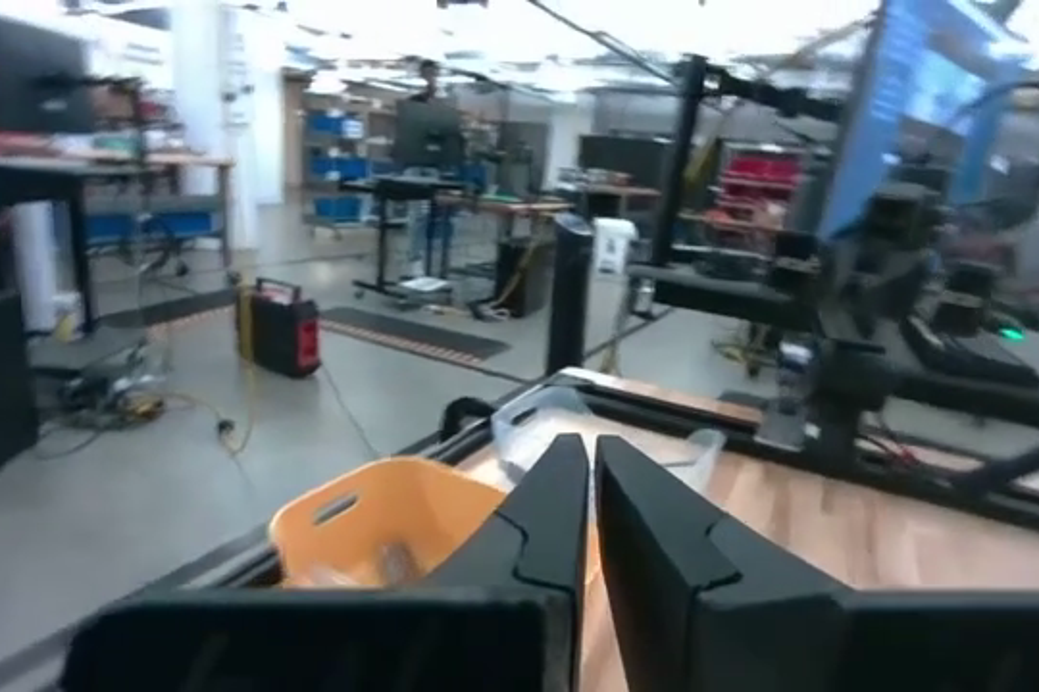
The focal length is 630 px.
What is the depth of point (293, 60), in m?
5.584
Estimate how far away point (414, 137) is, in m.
4.321
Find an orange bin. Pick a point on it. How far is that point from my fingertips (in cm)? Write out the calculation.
Where the fingertips would meet: pixel (592, 460), depth ≈ 11.0 cm
Orange bin: pixel (403, 502), depth ≈ 49.9 cm
Forward = object depth - fingertip depth = 49.9 - 11.0 = 38.9 cm
Right of the fingertips ≈ -11.5 cm
Down from the fingertips ≈ 10.2 cm
Distance = sqrt(forward^2 + right^2 + down^2) = sqrt(38.9^2 + (-11.5)^2 + 10.2^2) = 41.8 cm
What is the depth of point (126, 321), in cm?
335.4
